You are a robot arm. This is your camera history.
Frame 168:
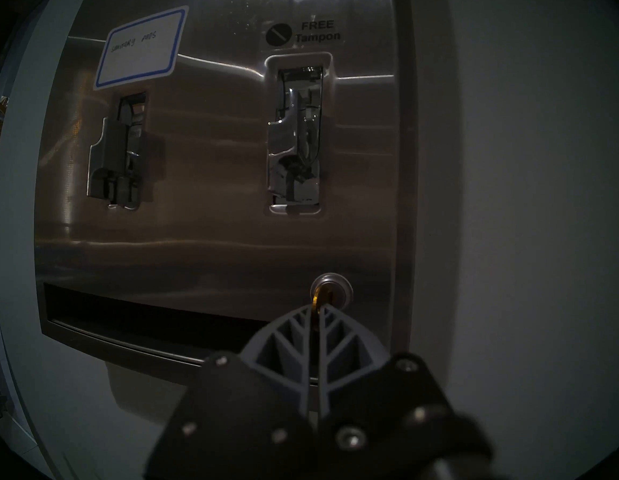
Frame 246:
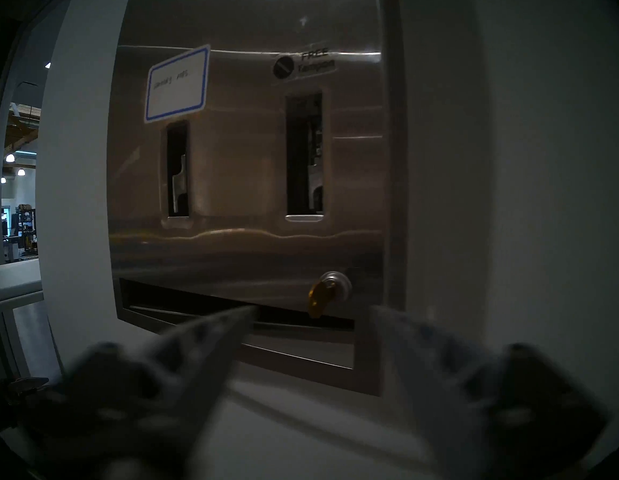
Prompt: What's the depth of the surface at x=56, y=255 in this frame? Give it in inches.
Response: 14.9 in.

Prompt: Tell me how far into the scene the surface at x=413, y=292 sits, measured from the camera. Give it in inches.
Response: 10.2 in.

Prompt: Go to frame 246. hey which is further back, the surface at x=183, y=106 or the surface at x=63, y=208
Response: The surface at x=63, y=208.

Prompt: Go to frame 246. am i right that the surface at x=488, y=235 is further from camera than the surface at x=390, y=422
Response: No.

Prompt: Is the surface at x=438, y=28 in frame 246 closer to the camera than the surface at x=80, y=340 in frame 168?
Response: No.

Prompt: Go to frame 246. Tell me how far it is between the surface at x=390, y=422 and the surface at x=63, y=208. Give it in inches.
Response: 22.4 in.

